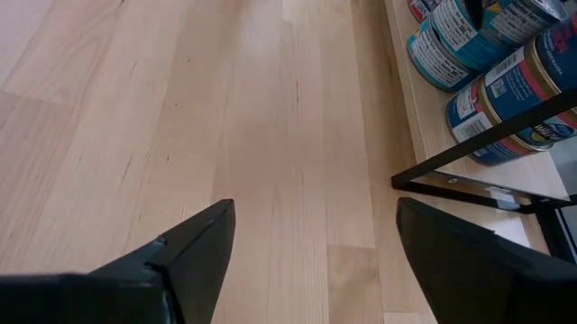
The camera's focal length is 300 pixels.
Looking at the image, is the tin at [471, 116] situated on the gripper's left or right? From what I can see, right.
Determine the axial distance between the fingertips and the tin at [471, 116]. Something like 0.155 m.
